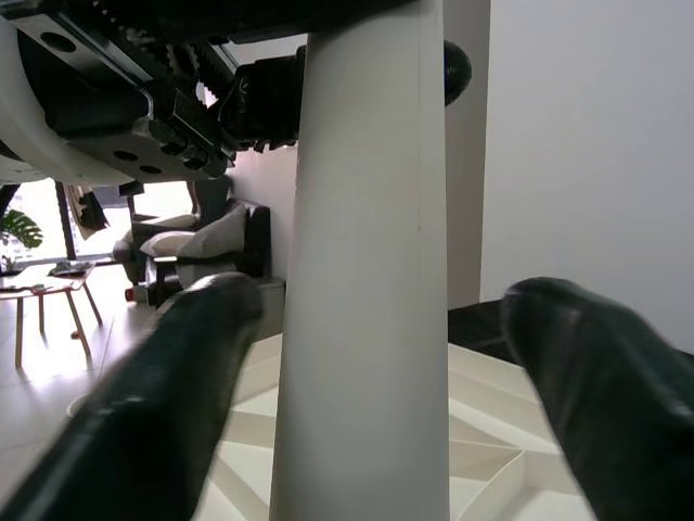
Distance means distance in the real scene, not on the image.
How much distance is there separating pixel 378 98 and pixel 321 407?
6.9 centimetres

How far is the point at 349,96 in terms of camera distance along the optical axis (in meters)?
0.103

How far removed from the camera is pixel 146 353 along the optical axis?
67 millimetres

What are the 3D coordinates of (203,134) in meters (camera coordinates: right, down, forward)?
(-0.046, -0.038, 0.139)

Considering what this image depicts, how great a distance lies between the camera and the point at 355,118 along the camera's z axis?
4.00 inches

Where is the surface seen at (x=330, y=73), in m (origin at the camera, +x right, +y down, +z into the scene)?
(-0.004, -0.044, 0.107)

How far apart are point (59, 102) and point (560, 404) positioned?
5.55 inches

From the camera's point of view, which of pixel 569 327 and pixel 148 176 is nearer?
pixel 569 327

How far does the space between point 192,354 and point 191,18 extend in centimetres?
8.4

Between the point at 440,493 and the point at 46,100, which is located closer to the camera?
the point at 440,493

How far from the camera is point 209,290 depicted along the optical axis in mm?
91

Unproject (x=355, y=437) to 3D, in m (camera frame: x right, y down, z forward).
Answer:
(0.001, 0.035, 0.084)

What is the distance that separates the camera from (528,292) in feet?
0.318

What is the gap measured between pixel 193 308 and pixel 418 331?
1.74 inches

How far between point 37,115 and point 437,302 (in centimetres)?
11.5

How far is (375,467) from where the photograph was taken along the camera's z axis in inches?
3.22

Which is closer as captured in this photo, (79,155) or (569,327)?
(569,327)

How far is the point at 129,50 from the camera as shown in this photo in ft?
0.363

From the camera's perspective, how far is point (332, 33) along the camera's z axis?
110 mm

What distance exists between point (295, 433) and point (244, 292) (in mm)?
31

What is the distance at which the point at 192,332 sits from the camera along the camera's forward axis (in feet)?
0.253
